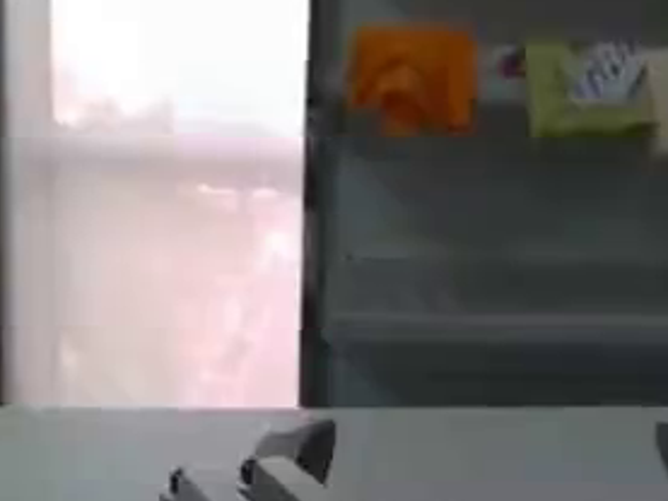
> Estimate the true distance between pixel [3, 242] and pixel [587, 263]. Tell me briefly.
About 1.23 m apart.
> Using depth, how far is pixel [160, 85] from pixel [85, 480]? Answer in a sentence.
They're about 1.30 m apart.
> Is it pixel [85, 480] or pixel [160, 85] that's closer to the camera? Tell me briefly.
Pixel [85, 480], I think.
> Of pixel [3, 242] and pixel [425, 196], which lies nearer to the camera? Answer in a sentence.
That's pixel [425, 196].
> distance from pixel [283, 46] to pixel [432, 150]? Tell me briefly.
Estimated: 0.40 m.
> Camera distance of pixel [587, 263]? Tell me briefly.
1.56 m or so.
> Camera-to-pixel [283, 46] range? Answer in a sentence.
The camera is 1.68 m from pixel [283, 46].
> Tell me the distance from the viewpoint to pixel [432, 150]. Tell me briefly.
About 1.52 m from the camera.
